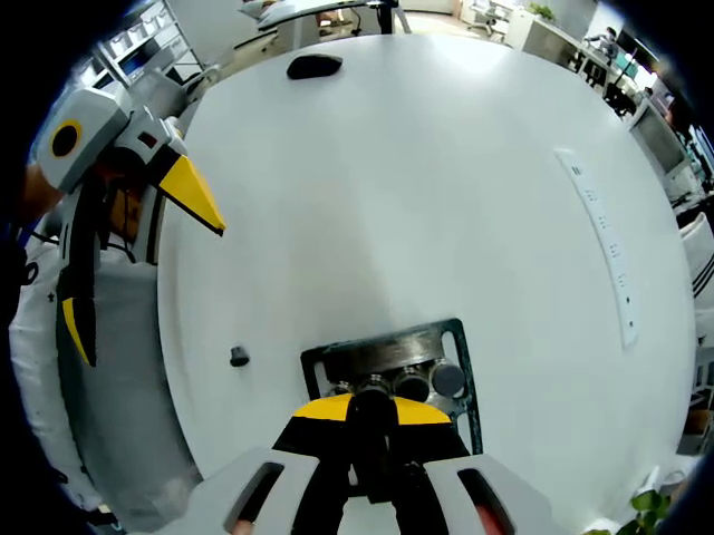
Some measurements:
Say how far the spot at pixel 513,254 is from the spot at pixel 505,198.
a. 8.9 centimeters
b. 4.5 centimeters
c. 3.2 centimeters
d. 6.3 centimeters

d

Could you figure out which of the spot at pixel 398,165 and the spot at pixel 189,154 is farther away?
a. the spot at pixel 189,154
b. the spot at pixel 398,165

a

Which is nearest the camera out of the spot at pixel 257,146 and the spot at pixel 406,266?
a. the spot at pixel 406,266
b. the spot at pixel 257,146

a

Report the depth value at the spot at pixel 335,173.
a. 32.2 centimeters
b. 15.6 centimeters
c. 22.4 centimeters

c

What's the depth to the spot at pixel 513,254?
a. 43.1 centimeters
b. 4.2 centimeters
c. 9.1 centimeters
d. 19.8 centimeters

d

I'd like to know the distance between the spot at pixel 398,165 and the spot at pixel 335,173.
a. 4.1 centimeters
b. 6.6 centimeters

b

